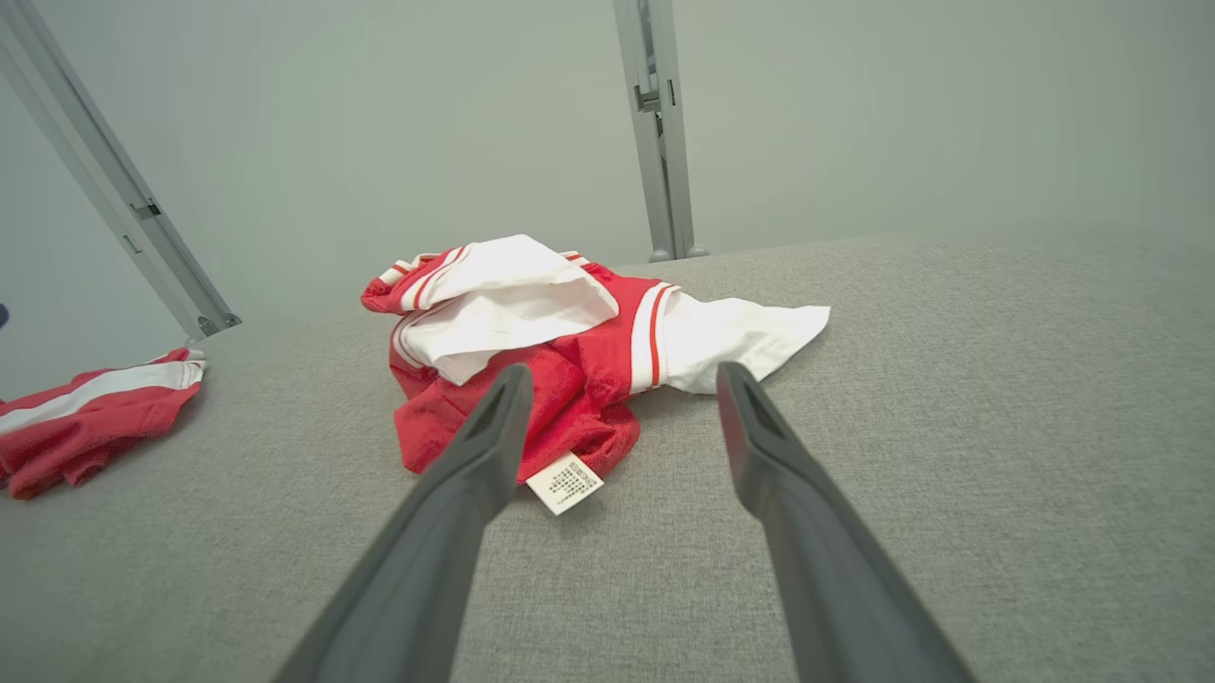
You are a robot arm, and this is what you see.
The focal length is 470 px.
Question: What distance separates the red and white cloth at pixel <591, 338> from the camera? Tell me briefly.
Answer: 266 mm from the camera.

